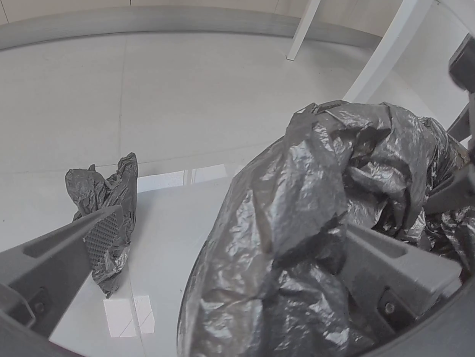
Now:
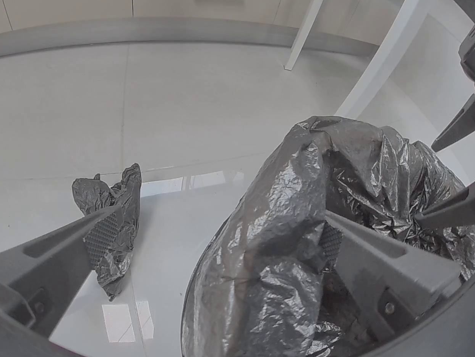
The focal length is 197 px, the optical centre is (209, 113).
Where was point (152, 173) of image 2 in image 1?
[150, 165]
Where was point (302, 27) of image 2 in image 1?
[304, 15]
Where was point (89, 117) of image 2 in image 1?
[86, 108]
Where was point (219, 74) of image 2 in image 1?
[220, 64]
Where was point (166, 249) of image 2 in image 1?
[165, 244]
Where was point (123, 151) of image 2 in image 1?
[120, 142]
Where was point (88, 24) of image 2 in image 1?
[85, 15]
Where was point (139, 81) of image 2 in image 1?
[137, 71]
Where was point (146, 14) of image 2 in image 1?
[144, 3]
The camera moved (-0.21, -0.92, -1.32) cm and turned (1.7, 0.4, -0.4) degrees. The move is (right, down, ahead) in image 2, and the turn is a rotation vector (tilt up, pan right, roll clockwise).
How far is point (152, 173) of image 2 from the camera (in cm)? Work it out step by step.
In image 1: (150, 165)
Lens distortion: small
Corrected for the turn = (150, 165) rotated by (-1.7, -0.4, 0.4) degrees = (148, 171)
Parallax in x = 148 - 152 = -4 px, too small to triangulate
Depth by eye ~ 33.2 cm
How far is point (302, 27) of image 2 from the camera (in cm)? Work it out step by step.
In image 1: (304, 15)
Lens distortion: too large to triangulate
Depth by eye ~ 54.0 cm
